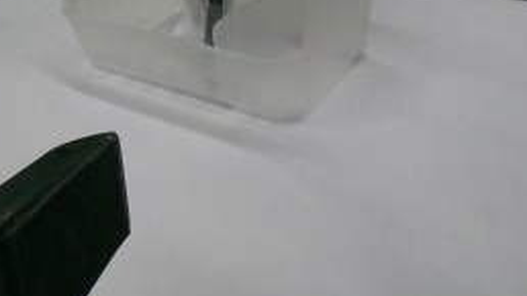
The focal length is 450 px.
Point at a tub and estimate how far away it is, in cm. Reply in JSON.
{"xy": [219, 58], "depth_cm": 28.1}
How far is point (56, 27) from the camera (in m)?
0.451
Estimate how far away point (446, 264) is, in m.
0.203
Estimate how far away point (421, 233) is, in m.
0.218
